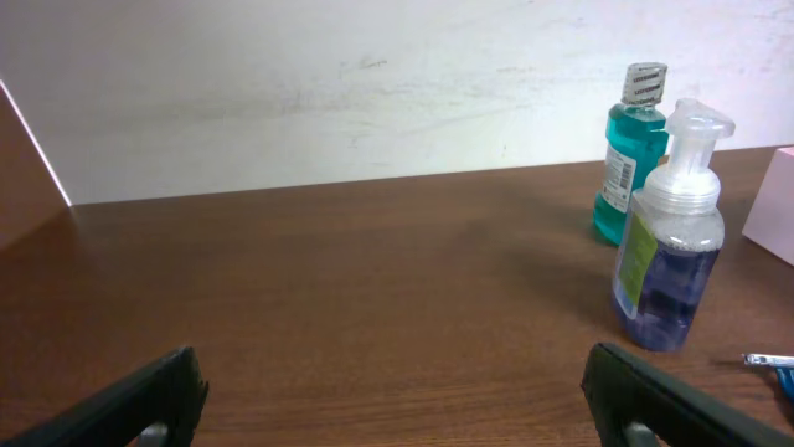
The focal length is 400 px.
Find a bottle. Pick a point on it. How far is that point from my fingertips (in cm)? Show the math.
Where the fingertips would meet: pixel (394, 367), depth ≈ 9.5 cm
Bottle: pixel (674, 236), depth ≈ 26.2 cm
Forward = object depth - fingertip depth = 26.2 - 9.5 = 16.7 cm
Right of the fingertips ≈ 18.2 cm
Down from the fingertips ≈ -2.6 cm
Straight-line distance = √(forward² + right² + down²) = √(16.7² + 18.2² + (-2.6)²) = 24.8 cm
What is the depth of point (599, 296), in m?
0.36
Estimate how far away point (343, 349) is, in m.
0.33
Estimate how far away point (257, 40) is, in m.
0.53
